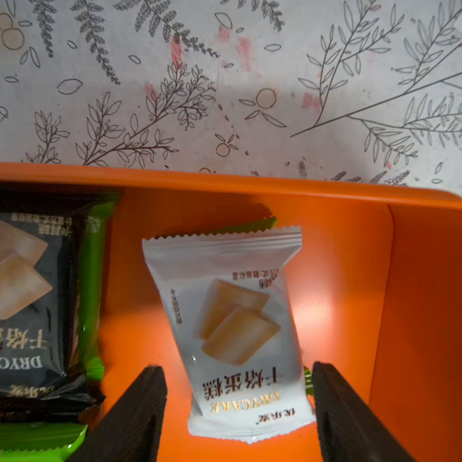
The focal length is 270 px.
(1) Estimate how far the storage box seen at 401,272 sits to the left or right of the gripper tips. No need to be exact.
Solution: It comes to 8 cm to the right.
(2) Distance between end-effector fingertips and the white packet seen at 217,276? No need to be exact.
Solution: 3 cm in a straight line.
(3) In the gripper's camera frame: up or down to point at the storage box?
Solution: I'd say up.
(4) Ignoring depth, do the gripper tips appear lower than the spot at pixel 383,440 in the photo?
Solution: No.
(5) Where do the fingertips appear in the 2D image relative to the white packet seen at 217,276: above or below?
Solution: In the 2D image, the fingertips are below the white packet seen at 217,276.
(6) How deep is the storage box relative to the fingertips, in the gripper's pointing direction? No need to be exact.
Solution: Roughly 3 cm ahead of the tips.
